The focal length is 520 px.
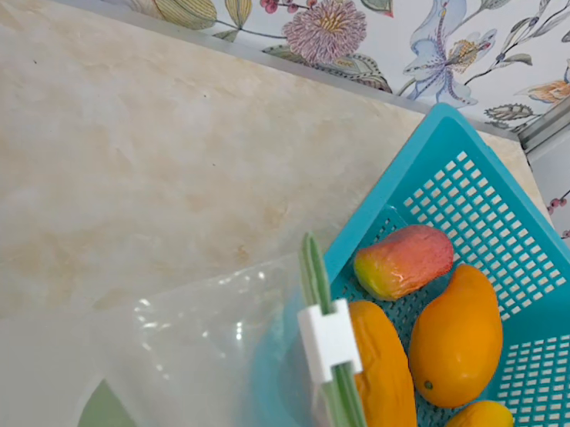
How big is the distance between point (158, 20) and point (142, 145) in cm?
14.4

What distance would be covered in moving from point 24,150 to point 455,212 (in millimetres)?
365

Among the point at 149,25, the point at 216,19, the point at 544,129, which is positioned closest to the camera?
the point at 149,25

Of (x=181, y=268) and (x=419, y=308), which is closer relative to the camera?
(x=181, y=268)

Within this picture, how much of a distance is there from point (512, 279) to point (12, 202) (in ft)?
1.43

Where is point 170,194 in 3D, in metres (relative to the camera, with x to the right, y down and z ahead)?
(-0.077, -0.010, 0.391)

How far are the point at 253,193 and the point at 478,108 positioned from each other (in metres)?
0.47

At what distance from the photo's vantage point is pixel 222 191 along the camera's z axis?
0.42 meters

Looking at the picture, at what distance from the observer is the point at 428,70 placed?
2.136ft

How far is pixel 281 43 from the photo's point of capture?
0.56m

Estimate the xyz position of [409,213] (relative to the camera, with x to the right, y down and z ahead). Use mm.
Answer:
(130, 1, 523)

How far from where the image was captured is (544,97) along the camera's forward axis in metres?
0.77

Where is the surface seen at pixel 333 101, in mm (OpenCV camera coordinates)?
(55, -106, 555)

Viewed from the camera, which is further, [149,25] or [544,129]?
[544,129]

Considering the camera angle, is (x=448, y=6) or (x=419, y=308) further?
(x=448, y=6)

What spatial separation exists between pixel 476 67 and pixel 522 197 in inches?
9.78

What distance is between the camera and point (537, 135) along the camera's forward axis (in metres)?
0.84

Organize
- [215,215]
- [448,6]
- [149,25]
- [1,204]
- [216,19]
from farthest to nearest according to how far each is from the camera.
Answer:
1. [448,6]
2. [216,19]
3. [149,25]
4. [215,215]
5. [1,204]

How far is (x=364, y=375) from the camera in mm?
328

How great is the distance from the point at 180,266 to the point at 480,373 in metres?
0.24

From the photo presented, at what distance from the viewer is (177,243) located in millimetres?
375

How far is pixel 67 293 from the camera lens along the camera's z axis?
0.32 meters

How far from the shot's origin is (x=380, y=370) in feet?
1.08
